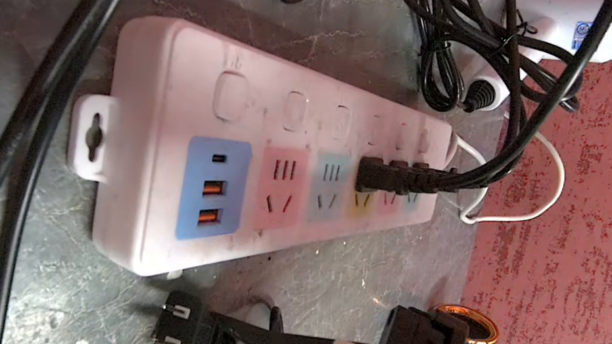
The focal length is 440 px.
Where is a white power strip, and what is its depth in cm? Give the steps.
Pixel: (221, 143)
Endpoints: (214, 262), (291, 63)
Apparent size = sqrt((291 - 214)^2 + (262 - 63)^2) = 213 px
Physical size ≈ 7.9 cm
Distance from the camera = focal length * physical size / apparent size = 440 * 7.9 / 213 = 16.3 cm
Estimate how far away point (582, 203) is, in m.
0.63
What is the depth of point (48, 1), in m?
0.13
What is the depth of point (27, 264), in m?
0.14
